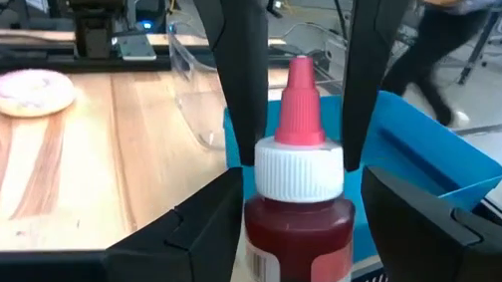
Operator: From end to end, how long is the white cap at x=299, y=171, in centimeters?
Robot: 2.5cm end to end.
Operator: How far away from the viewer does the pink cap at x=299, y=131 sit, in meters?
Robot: Roughly 0.093m from the viewpoint.
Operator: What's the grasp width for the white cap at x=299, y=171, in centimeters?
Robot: Best guess: 1.5cm.
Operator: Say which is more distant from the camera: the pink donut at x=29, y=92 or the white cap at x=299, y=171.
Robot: Farther: the pink donut
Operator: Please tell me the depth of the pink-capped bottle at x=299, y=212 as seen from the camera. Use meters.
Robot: It's 0.089m away.
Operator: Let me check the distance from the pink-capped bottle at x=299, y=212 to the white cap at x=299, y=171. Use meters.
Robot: Roughly 0.012m in a straight line.
